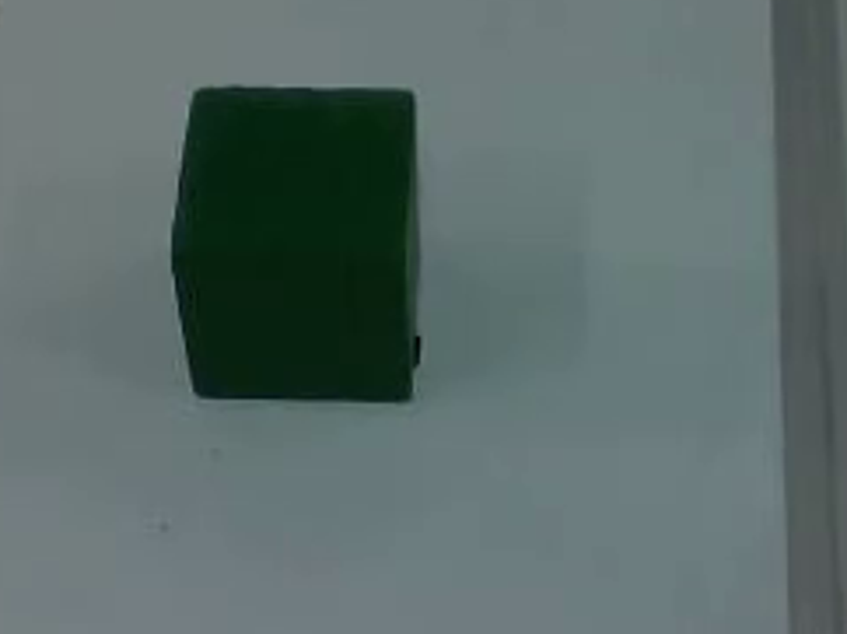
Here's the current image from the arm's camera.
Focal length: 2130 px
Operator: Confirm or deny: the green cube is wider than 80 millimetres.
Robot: No.
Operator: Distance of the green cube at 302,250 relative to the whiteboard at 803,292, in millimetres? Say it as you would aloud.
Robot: One hundred twenty-four millimetres.
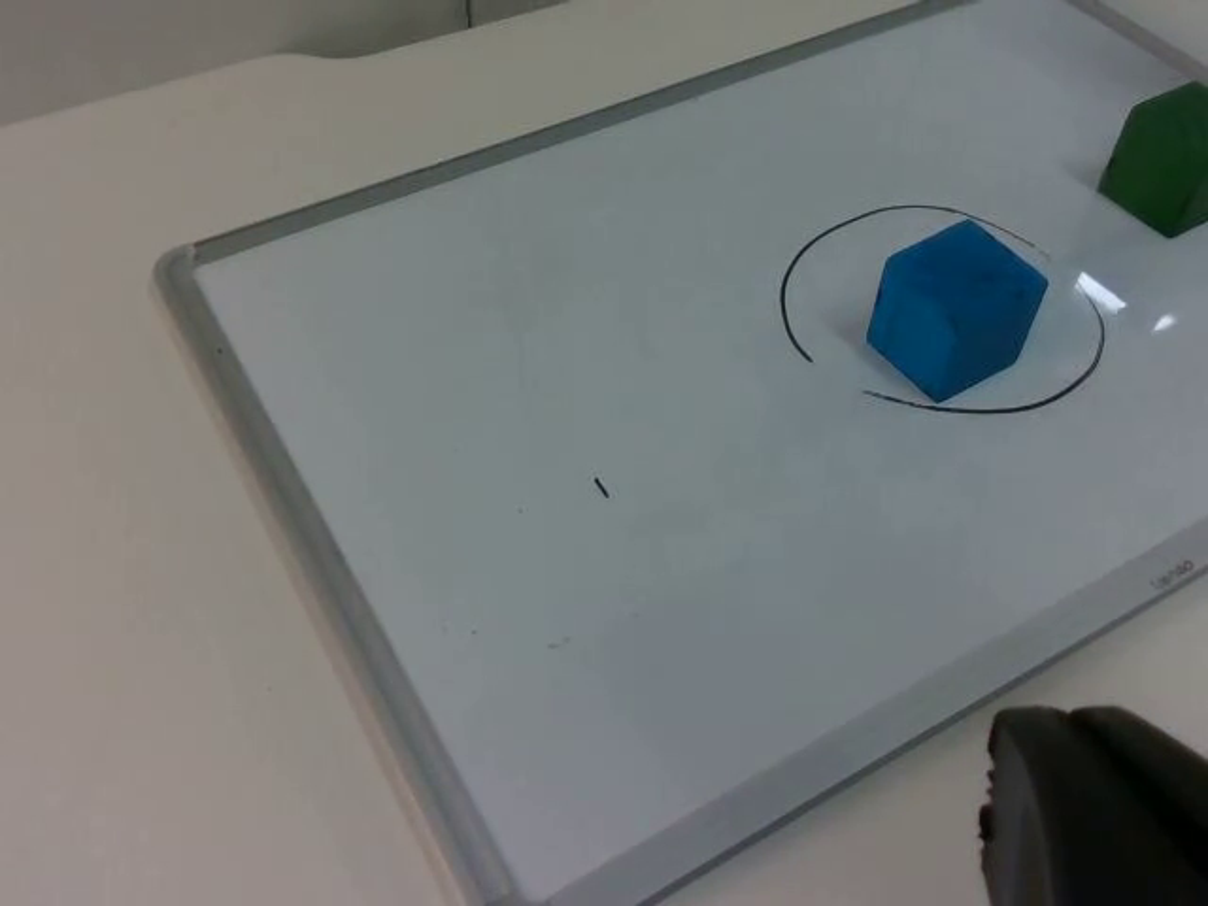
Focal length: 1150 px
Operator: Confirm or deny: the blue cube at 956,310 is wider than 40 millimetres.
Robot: Yes.
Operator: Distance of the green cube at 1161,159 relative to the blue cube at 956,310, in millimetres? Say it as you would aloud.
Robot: One hundred seventy-seven millimetres.
